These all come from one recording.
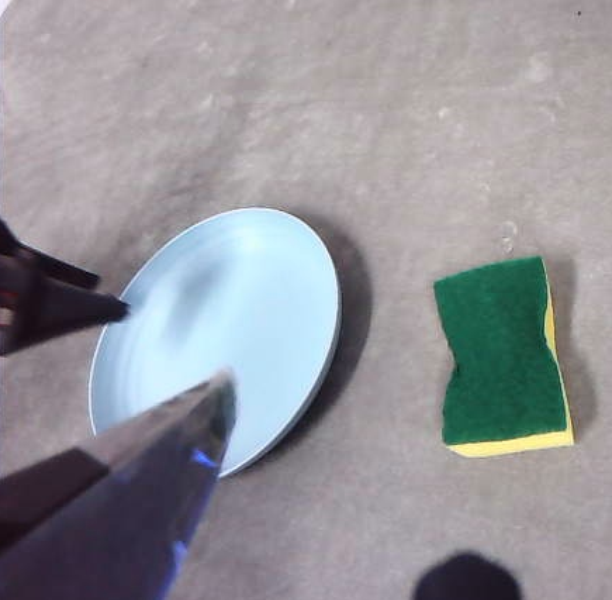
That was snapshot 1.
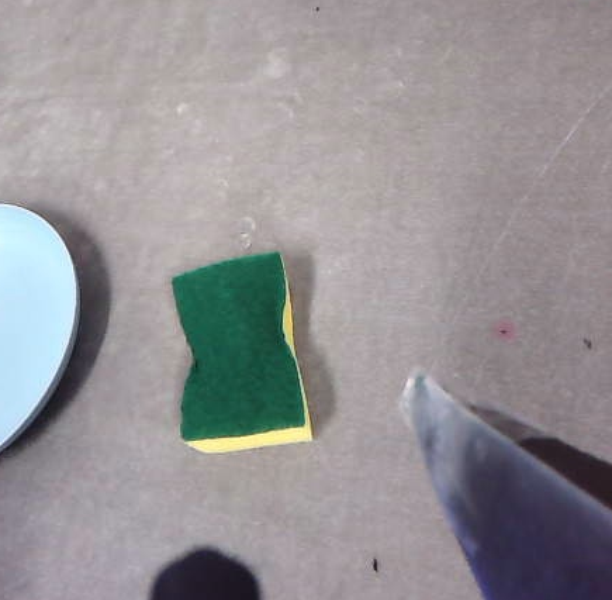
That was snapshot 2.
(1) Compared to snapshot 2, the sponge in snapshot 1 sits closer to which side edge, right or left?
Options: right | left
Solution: right
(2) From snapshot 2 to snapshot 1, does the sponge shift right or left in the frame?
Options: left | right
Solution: right
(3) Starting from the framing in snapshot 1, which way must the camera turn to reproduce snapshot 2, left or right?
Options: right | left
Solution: right
